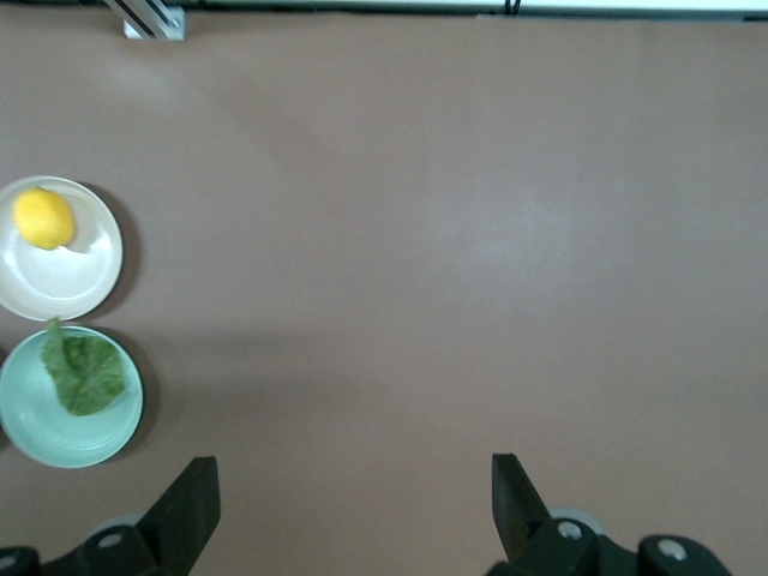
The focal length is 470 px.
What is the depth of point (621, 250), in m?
0.658
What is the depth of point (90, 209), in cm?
64.8
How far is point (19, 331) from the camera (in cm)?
66.3
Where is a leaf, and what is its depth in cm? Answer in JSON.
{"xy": [84, 365], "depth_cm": 64.3}
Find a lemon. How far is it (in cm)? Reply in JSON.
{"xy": [43, 219], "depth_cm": 59.3}
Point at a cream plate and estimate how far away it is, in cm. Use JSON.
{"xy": [63, 282], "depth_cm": 65.3}
